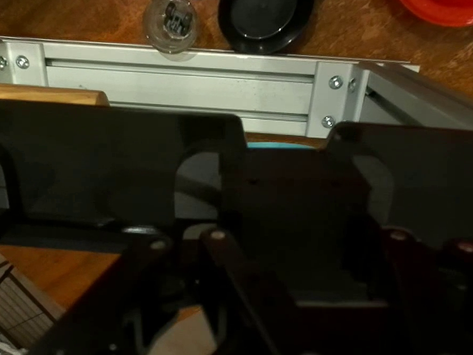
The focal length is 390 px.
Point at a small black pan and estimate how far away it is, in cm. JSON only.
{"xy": [264, 7], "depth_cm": 39.5}
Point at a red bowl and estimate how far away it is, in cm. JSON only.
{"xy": [460, 7], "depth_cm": 34.9}
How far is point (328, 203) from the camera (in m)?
0.14
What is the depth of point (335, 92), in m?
0.38
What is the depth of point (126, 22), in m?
0.41
